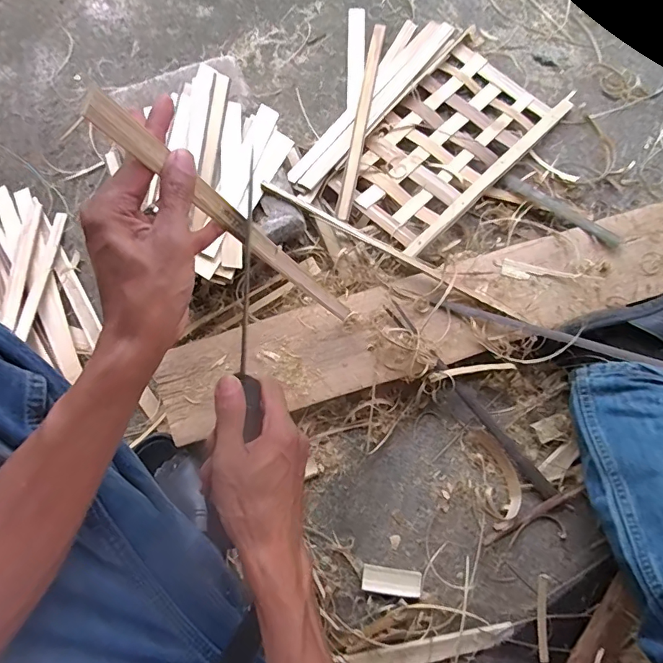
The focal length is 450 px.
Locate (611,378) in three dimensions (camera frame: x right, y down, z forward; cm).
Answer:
(34.2, 5.7, 54.9)

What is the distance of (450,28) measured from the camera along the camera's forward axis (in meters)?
0.74

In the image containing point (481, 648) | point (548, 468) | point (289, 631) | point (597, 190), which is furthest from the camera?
point (597, 190)

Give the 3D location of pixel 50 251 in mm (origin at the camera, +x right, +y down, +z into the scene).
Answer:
(-411, -117, 658)

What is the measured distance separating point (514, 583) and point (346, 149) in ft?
2.07

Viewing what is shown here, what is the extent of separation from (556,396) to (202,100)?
2.006ft

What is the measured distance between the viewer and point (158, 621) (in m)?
0.34

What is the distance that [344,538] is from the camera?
1.930 feet

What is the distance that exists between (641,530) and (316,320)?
1.353 ft

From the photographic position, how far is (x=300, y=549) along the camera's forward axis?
1.082 feet

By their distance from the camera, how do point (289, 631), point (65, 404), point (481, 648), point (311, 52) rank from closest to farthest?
point (65, 404) < point (289, 631) < point (481, 648) < point (311, 52)

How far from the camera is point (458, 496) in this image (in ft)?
1.96

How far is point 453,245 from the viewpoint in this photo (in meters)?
0.66

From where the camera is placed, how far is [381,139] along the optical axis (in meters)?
0.69

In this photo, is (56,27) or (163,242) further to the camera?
(56,27)

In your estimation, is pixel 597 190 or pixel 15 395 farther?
pixel 597 190

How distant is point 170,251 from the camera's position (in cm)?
28.0

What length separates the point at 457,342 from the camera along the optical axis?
0.60m

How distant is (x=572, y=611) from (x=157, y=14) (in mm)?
1087

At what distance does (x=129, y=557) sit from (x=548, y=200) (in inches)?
26.64

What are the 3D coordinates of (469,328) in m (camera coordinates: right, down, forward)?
(0.181, -0.004, 0.590)

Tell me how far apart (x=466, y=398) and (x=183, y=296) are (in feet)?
1.39

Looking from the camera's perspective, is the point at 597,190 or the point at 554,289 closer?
the point at 554,289
